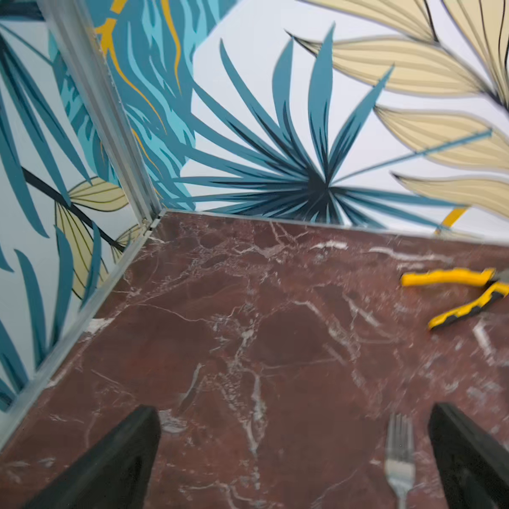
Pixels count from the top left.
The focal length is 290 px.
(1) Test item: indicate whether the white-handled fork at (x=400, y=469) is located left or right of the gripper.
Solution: right
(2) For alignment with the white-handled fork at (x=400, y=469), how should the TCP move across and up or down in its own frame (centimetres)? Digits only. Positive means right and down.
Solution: (9.3, 18.0)
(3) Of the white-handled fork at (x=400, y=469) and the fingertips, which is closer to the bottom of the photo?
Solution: the white-handled fork at (x=400, y=469)
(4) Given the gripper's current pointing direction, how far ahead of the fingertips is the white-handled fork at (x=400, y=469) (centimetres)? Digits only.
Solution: 7.8
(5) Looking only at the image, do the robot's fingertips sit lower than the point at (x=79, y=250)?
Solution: yes
